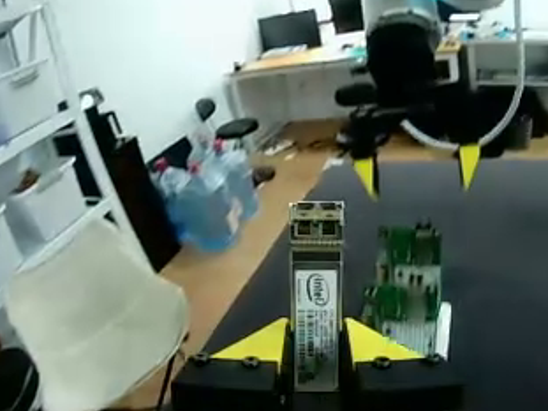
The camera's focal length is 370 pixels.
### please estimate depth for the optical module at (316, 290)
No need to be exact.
About 10 centimeters from the camera.

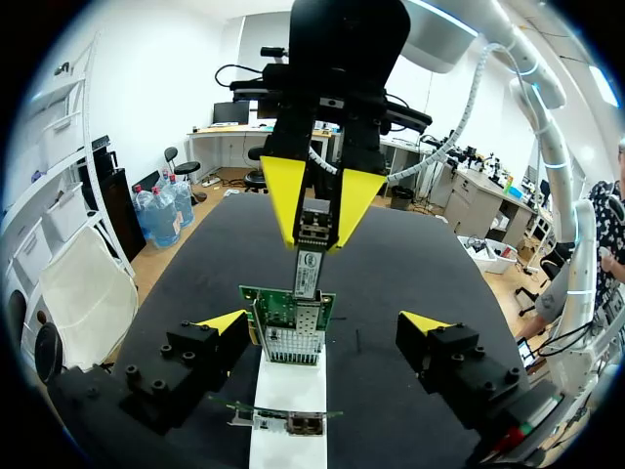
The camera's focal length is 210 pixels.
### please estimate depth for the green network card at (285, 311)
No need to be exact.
About 14 centimeters from the camera.

